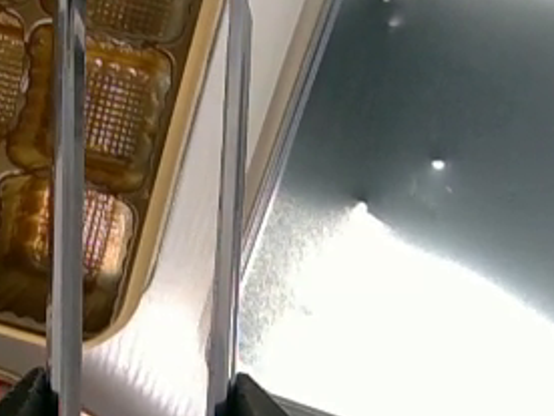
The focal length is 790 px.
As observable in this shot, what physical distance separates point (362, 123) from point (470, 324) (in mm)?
80

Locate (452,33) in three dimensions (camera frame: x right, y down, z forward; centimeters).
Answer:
(5.6, -5.6, 27.6)

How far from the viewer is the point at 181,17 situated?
0.262 m

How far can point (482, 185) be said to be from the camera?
281mm

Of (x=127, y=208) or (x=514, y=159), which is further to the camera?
(x=514, y=159)

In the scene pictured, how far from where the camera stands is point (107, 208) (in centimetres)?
22.9

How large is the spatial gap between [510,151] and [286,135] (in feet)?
0.246

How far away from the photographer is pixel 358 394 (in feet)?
0.932

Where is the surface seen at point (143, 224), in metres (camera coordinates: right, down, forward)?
(-0.038, 0.005, 0.220)

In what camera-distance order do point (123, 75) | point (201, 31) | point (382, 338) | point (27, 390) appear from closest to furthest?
point (27, 390) < point (201, 31) < point (123, 75) < point (382, 338)

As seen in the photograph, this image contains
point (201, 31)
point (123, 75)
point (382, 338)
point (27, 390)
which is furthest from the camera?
point (382, 338)

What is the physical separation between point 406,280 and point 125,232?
4.13 inches

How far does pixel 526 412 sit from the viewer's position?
288mm

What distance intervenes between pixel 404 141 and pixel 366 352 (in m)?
0.074

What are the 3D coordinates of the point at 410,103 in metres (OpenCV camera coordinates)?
(0.043, -0.034, 0.277)

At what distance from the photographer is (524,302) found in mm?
285

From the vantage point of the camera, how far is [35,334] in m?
0.223

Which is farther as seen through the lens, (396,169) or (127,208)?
(396,169)

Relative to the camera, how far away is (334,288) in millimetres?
281

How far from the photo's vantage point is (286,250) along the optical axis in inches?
10.96

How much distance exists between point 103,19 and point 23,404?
17.6 centimetres

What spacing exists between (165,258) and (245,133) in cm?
5.1
